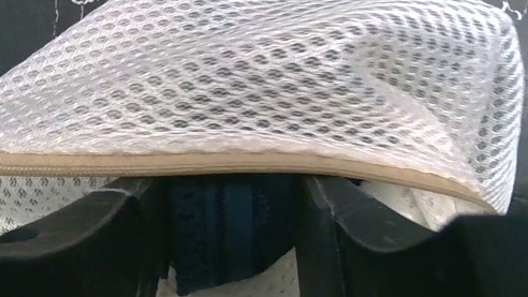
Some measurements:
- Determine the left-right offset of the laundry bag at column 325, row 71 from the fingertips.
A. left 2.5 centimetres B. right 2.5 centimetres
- B
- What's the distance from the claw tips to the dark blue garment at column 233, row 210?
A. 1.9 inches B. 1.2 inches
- B
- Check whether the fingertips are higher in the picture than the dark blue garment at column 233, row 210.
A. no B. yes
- B
